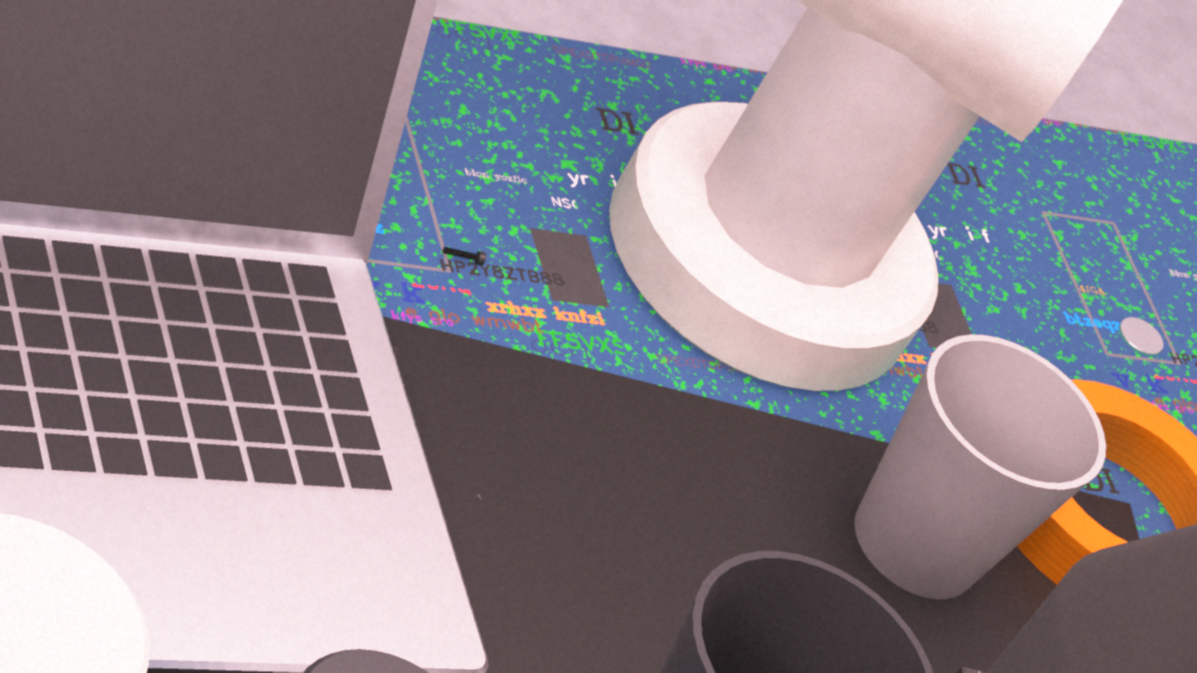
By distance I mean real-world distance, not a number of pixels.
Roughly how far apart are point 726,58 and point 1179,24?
61.4 cm

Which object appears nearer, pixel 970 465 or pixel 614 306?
pixel 970 465

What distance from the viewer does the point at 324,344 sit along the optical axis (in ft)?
3.943

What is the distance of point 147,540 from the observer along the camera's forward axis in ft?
3.605

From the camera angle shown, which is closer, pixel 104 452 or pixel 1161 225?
pixel 104 452

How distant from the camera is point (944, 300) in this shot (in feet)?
4.624

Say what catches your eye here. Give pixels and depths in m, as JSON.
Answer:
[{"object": "cup", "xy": [954, 492], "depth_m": 1.220}]

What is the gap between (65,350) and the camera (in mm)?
1145

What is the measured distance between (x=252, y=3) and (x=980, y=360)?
0.320m

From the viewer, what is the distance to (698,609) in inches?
41.15

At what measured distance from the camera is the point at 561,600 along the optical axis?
3.874ft

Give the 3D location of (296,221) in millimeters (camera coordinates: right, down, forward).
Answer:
(-116, -44, 1225)

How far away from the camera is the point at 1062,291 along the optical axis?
145.2 centimetres

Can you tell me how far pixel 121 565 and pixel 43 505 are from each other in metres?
0.034

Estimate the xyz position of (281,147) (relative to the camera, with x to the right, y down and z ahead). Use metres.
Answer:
(-0.120, -0.072, 1.209)

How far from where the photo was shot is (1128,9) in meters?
3.232

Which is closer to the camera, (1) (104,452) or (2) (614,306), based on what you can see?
(1) (104,452)

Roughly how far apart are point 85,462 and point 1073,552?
41.8 cm
